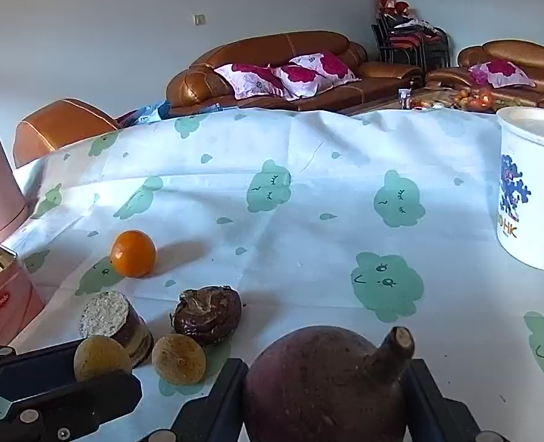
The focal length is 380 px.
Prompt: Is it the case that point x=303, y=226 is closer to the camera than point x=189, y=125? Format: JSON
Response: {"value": true}

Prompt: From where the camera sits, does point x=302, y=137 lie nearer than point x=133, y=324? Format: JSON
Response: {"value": false}

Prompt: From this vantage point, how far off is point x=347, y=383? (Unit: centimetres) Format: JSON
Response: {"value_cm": 8.6}

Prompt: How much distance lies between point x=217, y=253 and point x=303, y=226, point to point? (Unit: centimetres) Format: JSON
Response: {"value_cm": 7.0}

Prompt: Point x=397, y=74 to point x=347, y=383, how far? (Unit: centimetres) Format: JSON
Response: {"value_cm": 344.3}

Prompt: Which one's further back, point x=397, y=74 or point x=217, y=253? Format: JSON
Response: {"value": "point x=397, y=74"}

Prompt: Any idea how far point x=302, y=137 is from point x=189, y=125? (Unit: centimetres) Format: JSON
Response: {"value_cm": 13.9}

